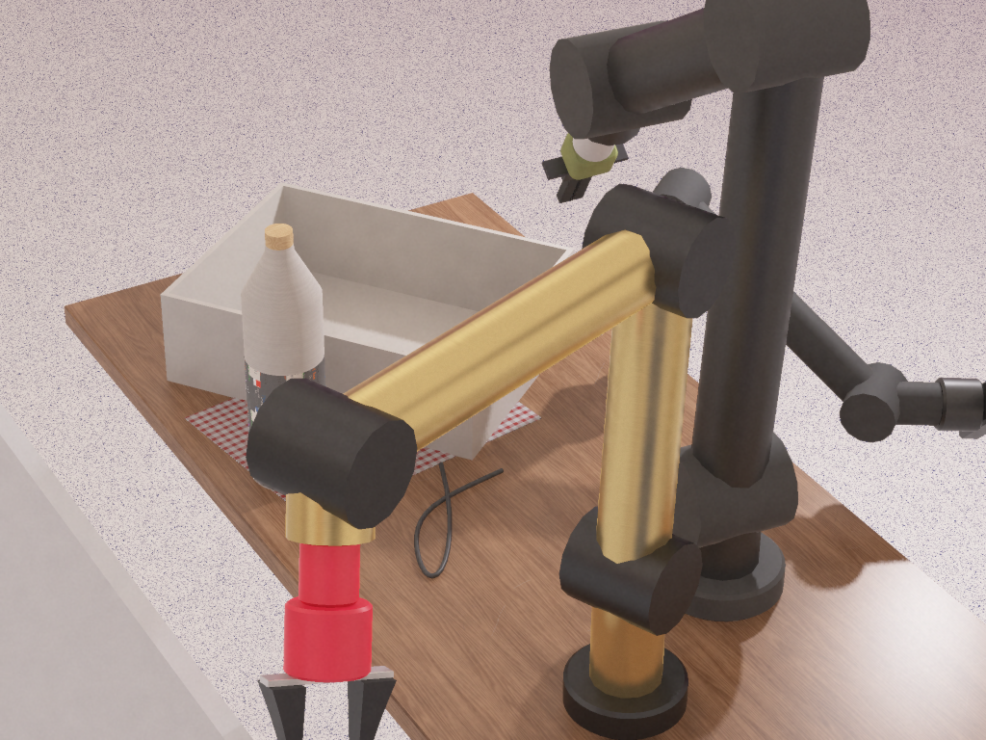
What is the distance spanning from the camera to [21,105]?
500.0 cm

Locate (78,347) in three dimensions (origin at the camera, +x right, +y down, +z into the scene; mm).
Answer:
(-714, -39, 4238)

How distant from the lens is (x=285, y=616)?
2.008m

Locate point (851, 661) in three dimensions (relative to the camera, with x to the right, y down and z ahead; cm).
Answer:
(36.6, 29.7, 251.4)

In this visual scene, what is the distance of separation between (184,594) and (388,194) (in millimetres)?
1260

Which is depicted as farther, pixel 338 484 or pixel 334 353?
pixel 334 353

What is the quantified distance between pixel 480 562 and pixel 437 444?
21.4cm

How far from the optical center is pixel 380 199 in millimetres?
4682

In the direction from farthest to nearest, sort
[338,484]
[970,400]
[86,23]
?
[86,23] → [970,400] → [338,484]

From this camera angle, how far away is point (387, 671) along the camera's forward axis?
6.682ft

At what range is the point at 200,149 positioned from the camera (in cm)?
484.6

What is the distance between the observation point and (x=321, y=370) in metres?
2.697

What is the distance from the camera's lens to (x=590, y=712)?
2.401m

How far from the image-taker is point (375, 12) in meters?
5.388

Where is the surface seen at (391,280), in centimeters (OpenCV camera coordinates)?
(-12.8, -11.2, 310.5)

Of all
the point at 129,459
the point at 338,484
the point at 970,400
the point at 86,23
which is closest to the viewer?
the point at 338,484

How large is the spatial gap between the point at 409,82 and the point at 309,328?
98.92 inches

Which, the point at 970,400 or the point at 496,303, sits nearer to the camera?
the point at 496,303

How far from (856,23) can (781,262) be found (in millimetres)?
258

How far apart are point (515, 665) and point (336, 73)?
280.5 centimetres

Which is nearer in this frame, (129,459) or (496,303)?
(496,303)

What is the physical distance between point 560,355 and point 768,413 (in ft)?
1.375

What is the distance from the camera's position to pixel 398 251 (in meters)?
3.076
